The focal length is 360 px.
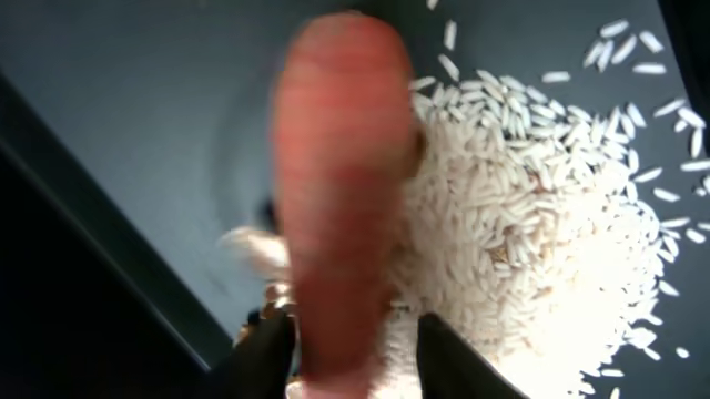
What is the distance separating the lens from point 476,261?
9.6cm

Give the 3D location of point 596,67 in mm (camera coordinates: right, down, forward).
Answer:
(55, -31, 82)

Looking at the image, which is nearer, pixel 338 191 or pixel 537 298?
pixel 338 191

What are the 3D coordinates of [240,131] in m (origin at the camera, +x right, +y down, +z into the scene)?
(-0.032, -0.019, 0.098)

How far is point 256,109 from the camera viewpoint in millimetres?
96

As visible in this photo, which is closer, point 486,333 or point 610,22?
point 610,22

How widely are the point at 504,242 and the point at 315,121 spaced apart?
59 millimetres

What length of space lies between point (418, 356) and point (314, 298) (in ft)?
0.107

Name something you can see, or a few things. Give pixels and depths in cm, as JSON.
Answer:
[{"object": "black tray", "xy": [132, 100], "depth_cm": 9.9}, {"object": "carrot", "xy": [332, 190], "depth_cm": 7.5}]

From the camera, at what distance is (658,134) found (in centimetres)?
8.6

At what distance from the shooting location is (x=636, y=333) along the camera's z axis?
0.106 meters

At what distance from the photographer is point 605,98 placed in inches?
3.30

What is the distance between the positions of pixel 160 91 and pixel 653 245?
0.455 ft

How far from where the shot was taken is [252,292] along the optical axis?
4.55 inches

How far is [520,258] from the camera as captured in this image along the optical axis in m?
0.095

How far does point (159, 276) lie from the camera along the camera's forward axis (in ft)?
0.388

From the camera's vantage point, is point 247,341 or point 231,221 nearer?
point 247,341
